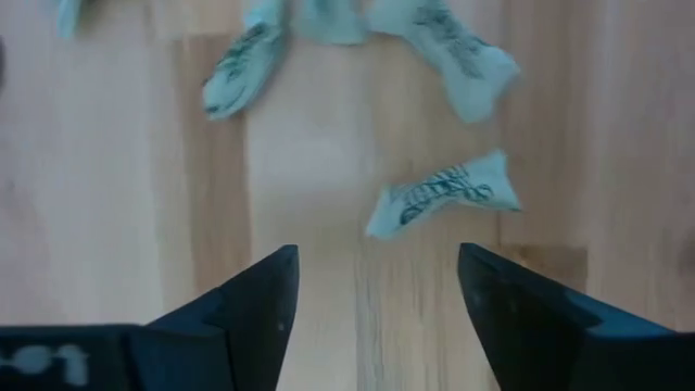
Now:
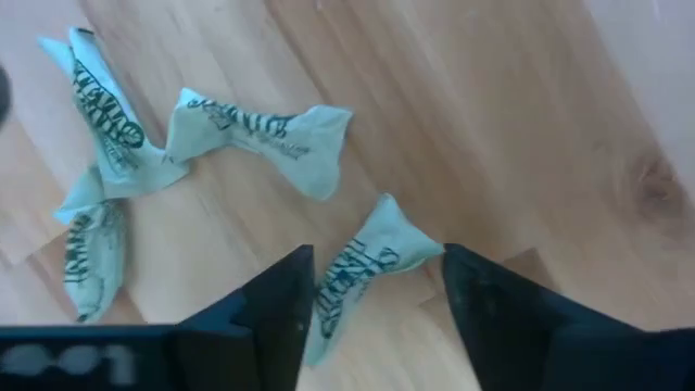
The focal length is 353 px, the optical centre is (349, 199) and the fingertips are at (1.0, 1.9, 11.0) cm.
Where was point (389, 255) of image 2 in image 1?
[485, 190]
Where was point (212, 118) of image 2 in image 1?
[419, 9]
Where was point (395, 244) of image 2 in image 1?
[493, 186]
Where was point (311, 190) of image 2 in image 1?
[462, 109]
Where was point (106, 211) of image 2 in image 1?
[280, 34]
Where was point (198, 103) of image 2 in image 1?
out of view
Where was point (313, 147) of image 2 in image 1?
[485, 76]
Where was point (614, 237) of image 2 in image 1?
[648, 271]
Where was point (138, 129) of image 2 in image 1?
out of view
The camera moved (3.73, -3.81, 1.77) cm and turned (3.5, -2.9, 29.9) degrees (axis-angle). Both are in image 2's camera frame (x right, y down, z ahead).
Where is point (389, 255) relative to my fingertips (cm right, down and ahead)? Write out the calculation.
Match in image 1: (485, 190)
Lens distortion: small
Without the rotation = (485, 190) rotated by (-3.5, 2.9, -29.9) degrees = (487, 138)
Parallax in y = 138 - 255 = -117 px
Pixels from centre = 138 - 199 = -61 px
Depth = (focal length * move down - pixels from centre * move ahead) / parallax = (353 * (-3.81) - (-61) * 1.77) / (-117) = (-1344.93 - (-107.97)) / (-117) = -1236.96 / (-117) = 10.6 cm
Right of the camera = (x - centre x) * depth / focal length = (389 - 349) * 10.6 / 353 = 1.2 cm
Down from the camera = (y - centre y) * depth / focal length = (255 - 199) * 10.6 / 353 = 1.7 cm
From the fingertips = (right, down, depth) - fingertips = (1.2, 1.7, 10.6) - (1.0, 1.9, 11.0) = (0.2, -0.2, -0.4) cm
Would closing now pinch that exact spot? yes
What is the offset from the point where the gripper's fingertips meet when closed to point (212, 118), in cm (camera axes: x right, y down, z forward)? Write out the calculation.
Match in image 1: (419, 9)
Lens distortion: small
Without the rotation = (419, 9) rotated by (-3.5, 2.9, -29.9) degrees = (338, 21)
Parallax in x = 338 - 212 = 126 px
Pixels from centre = 338 - 349 = -11 px
Depth = (focal length * move right - pixels from centre * move ahead) / parallax = (353 * 3.73 - (-11) * 1.77) / 126 = (1316.69 - (-19.47)) / 126 = 1336.16 / 126 = 10.6 cm
Right of the camera = (x - centre x) * depth / focal length = (212 - 349) * 10.6 / 353 = -4.1 cm
Down from the camera = (y - centre y) * depth / focal length = (118 - 199) * 10.6 / 353 = -2.4 cm
From the fingertips = (right, down, depth) - fingertips = (-4.1, -2.4, 10.6) - (1.0, 1.9, 11.0) = (-5.1, -4.3, -0.4) cm
Would closing now pinch that exact spot? no
